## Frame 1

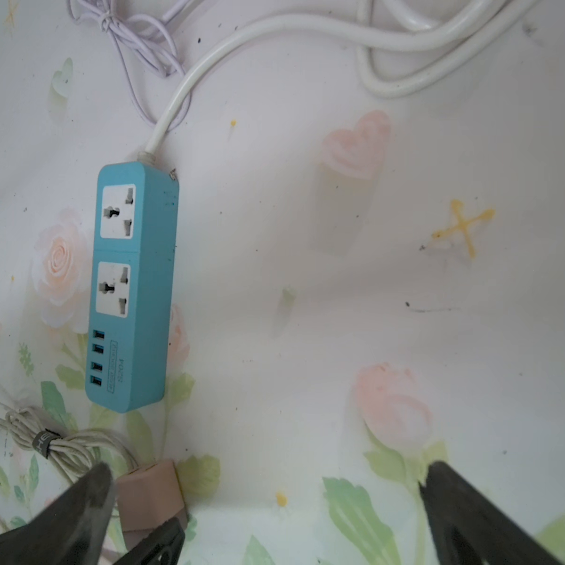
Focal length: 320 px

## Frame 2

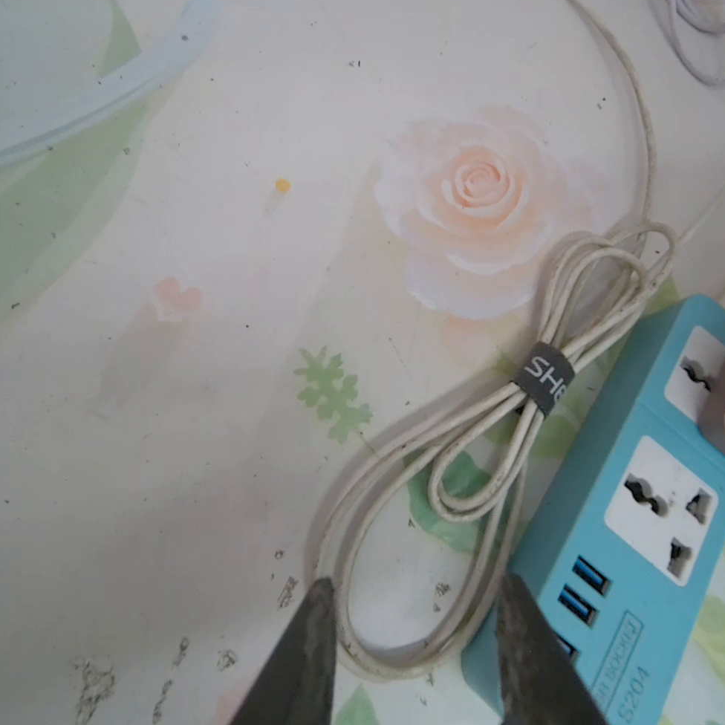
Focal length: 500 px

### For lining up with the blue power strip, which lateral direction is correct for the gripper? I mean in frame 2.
right

